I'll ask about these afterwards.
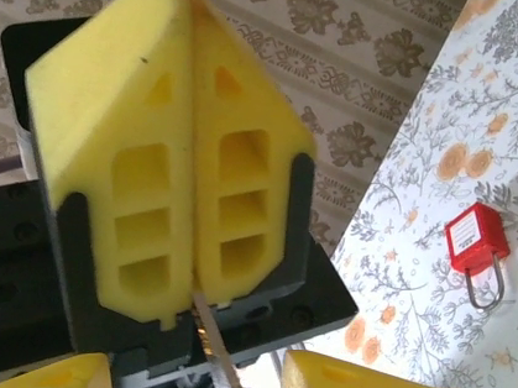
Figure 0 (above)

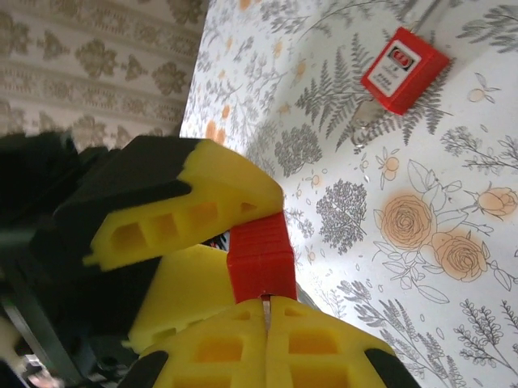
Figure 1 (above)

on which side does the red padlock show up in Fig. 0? right
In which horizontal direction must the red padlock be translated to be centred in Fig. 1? left
